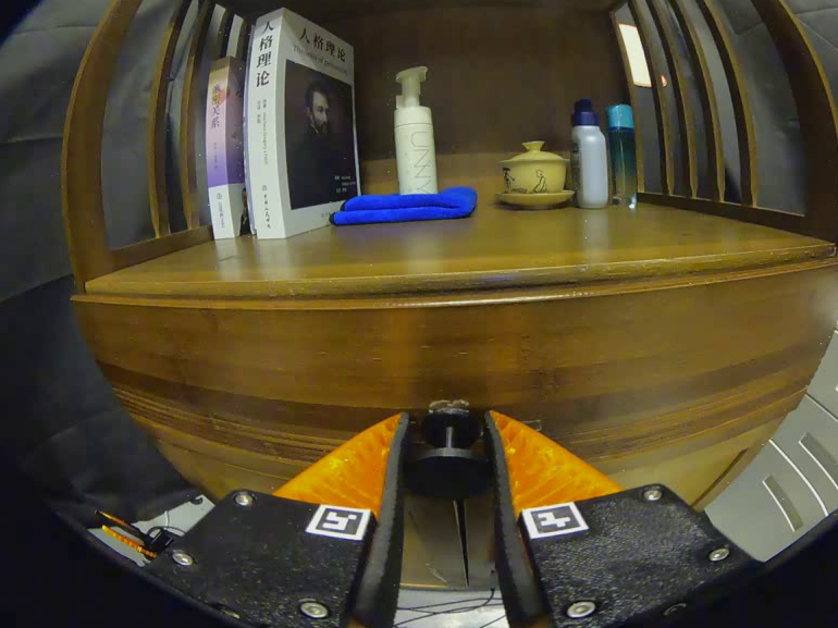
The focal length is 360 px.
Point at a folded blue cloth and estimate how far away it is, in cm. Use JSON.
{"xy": [408, 207], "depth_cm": 34.8}
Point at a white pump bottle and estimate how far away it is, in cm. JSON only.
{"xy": [415, 135], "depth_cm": 37.0}
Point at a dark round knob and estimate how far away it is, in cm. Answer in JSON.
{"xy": [447, 456], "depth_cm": 11.3}
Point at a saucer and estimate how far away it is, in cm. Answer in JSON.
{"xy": [537, 200], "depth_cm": 36.4}
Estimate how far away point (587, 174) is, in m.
0.356
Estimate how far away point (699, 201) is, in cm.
30.7
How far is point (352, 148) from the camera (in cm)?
41.1
